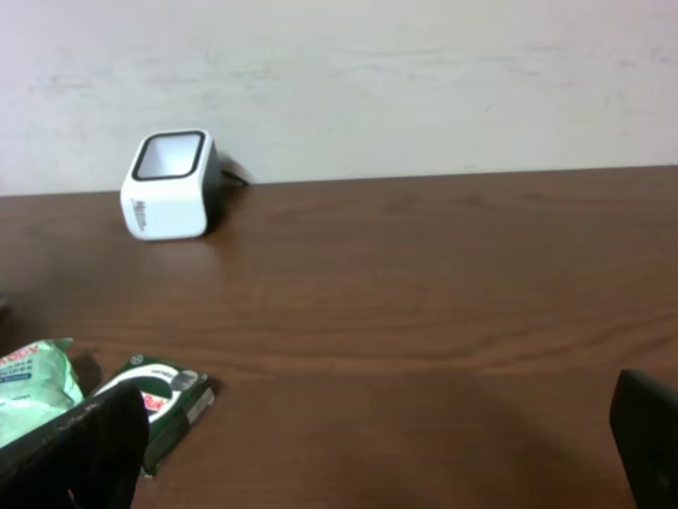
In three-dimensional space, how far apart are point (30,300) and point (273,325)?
~24.2 centimeters

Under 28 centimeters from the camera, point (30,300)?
no

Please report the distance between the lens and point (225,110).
~57.9 centimeters

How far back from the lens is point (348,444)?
~27.2 centimeters

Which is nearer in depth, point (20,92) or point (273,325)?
point (273,325)

